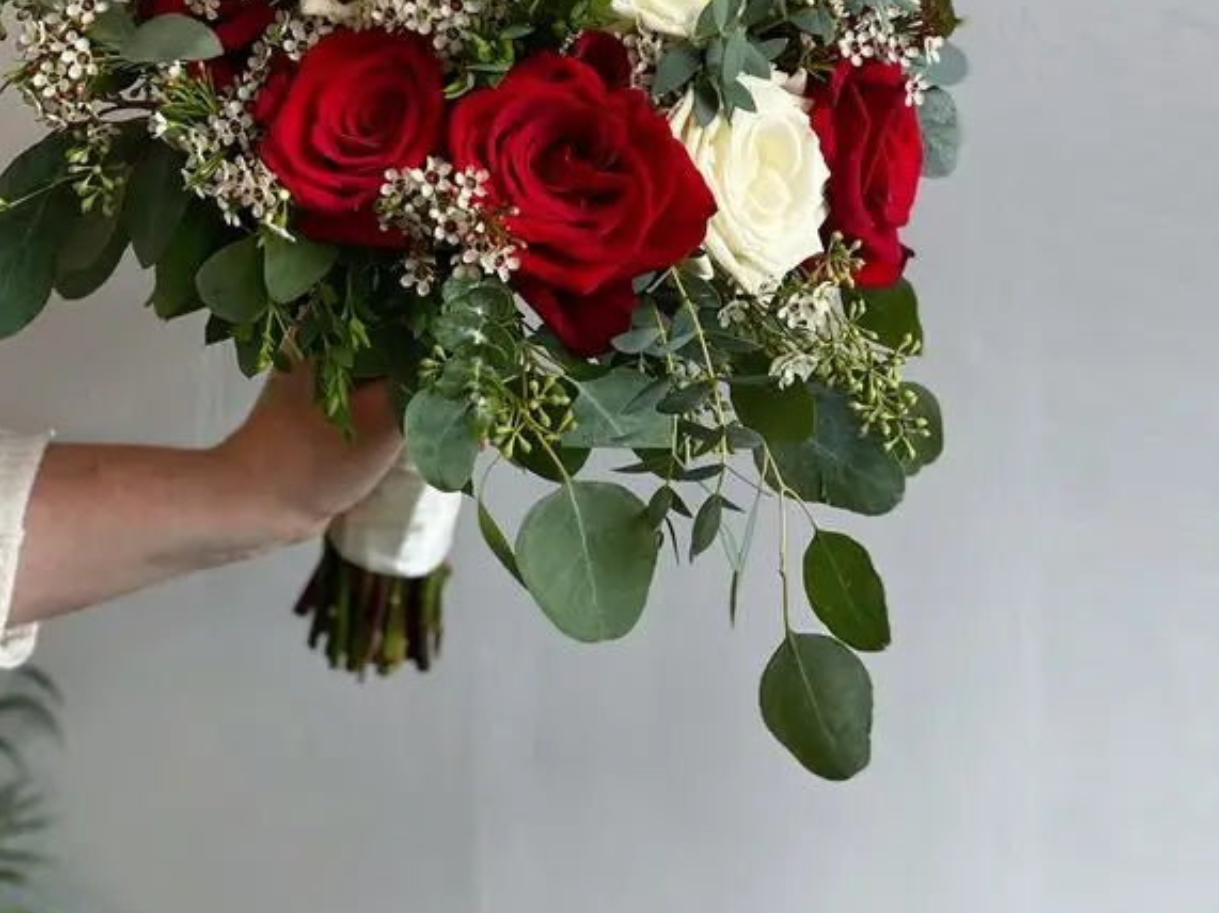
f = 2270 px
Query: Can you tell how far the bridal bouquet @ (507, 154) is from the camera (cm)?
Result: The camera sees the bridal bouquet @ (507, 154) at a depth of 78.5 centimetres.
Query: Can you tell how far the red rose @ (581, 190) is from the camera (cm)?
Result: The camera sees the red rose @ (581, 190) at a depth of 79.2 centimetres.
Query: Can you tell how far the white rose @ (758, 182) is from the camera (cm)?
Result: The camera sees the white rose @ (758, 182) at a depth of 81.4 centimetres.
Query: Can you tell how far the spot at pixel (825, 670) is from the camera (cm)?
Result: The camera sees the spot at pixel (825, 670) at a depth of 85.1 centimetres.
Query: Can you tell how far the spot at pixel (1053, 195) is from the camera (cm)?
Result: The camera sees the spot at pixel (1053, 195) at a depth of 114.6 centimetres.
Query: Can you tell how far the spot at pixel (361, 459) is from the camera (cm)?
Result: The camera sees the spot at pixel (361, 459) at a depth of 95.6 centimetres.
